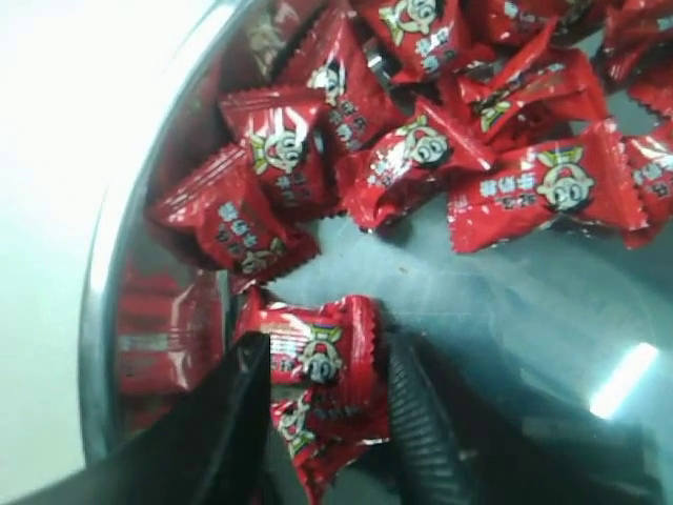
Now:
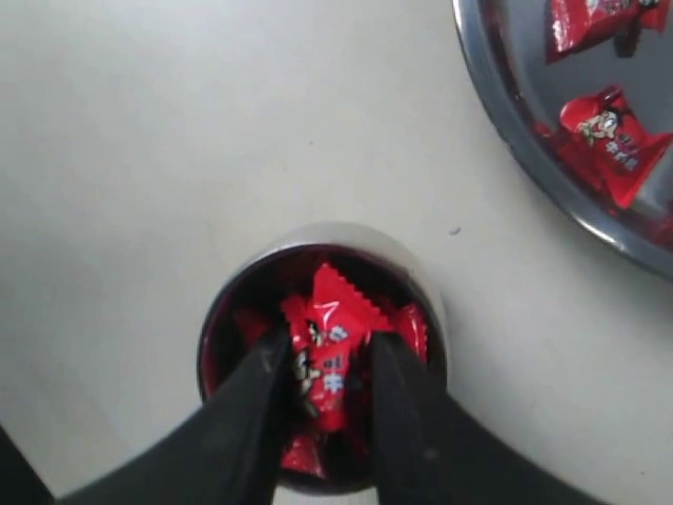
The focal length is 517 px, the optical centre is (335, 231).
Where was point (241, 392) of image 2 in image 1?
on the gripper
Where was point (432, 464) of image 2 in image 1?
on the gripper
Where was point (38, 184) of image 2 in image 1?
out of view
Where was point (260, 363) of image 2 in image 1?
on the gripper
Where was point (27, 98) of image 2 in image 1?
out of view
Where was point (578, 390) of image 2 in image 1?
out of view
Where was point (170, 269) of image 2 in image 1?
out of view
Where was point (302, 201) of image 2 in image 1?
out of view
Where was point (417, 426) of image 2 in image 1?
on the gripper
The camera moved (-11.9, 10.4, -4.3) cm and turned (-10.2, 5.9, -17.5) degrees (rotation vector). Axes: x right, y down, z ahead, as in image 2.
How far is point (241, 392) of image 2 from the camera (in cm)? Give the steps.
Match in image 1: it moves with the camera, so can't triangulate
Depth ≈ 8.7 cm
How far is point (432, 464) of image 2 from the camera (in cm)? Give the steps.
Match in image 1: it moves with the camera, so can't triangulate
Depth ≈ 6.8 cm
